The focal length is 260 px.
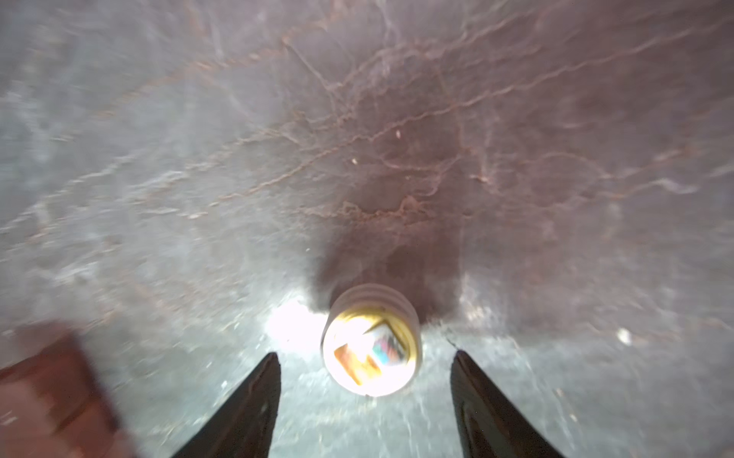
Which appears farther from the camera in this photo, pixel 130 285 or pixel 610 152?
pixel 130 285

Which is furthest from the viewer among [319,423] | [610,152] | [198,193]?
[319,423]

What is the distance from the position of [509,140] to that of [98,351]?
213 millimetres

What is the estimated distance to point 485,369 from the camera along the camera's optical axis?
0.111m

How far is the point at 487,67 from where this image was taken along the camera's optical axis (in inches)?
3.35

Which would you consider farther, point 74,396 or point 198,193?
point 74,396

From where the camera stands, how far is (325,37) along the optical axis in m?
0.089

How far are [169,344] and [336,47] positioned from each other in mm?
147

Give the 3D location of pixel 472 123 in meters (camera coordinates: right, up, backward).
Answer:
(0.038, 0.032, -0.089)

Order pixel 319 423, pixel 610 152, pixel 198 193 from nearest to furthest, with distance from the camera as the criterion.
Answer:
pixel 610 152
pixel 198 193
pixel 319 423

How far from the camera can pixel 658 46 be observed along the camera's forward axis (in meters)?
0.079

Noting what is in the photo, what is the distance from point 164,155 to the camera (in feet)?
0.345

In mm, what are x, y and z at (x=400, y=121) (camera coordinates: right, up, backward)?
(13, 34, -92)

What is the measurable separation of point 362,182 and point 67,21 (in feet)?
0.411

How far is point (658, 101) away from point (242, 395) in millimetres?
152

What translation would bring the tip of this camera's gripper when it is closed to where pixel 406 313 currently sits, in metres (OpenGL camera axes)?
(0.018, 0.018, -0.005)

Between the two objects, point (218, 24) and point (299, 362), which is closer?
point (218, 24)

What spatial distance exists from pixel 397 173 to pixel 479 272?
4.9cm

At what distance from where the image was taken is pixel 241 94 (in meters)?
0.096

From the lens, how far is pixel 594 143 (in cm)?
8.6

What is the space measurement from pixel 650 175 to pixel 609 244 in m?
0.024

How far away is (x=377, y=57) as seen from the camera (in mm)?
88

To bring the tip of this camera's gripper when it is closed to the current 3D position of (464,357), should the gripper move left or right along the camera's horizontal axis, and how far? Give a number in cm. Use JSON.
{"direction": "right", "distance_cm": 3.6}

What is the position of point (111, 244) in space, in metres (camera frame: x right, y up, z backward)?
(-0.115, -0.009, -0.118)

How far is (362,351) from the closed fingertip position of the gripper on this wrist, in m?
0.006

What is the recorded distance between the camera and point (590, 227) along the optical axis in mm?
93

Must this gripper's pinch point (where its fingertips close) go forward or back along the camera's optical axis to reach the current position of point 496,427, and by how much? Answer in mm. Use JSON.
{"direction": "back", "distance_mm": 31}
